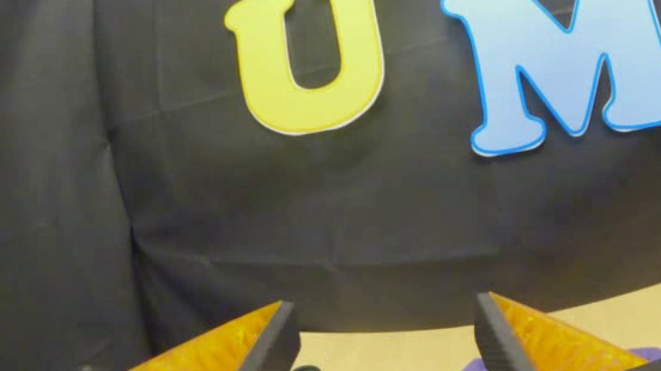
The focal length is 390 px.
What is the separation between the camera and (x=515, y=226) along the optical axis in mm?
613

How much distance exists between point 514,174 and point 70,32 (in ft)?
3.968

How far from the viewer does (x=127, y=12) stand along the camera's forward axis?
83.9cm

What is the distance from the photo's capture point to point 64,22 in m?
0.827

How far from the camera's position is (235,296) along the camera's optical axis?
887 mm

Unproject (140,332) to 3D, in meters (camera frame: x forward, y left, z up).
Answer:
(0.987, 0.583, -0.521)

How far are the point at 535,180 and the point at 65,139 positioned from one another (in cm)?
110.7

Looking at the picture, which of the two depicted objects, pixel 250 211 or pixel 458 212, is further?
pixel 250 211

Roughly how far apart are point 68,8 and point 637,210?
1.494 meters

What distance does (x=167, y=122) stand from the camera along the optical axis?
851 millimetres

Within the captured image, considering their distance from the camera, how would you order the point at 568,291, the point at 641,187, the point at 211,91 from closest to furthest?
1. the point at 641,187
2. the point at 568,291
3. the point at 211,91

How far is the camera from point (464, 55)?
0.582 m

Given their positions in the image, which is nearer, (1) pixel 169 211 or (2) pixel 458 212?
(2) pixel 458 212

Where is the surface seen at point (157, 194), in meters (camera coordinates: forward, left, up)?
(0.899, 0.436, -0.038)

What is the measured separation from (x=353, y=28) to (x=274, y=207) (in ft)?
1.409

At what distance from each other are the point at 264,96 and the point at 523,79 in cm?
49.0

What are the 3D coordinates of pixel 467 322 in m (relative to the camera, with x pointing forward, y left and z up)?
(0.697, -0.263, -0.324)

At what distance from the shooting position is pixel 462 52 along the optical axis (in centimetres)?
58.1

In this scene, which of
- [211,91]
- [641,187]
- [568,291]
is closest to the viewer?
[641,187]

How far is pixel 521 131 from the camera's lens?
1.820 ft

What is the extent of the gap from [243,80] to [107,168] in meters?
0.543

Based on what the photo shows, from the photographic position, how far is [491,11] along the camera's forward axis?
20.77 inches

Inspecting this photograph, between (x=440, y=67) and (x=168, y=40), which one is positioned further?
(x=168, y=40)
